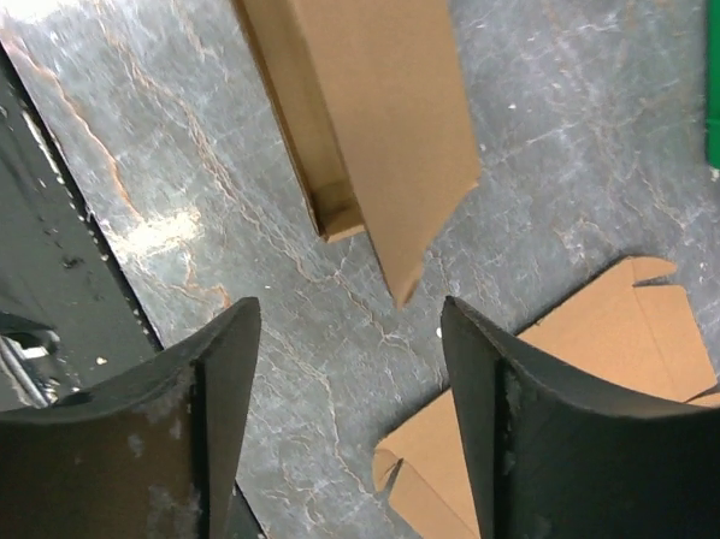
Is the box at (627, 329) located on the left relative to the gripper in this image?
no
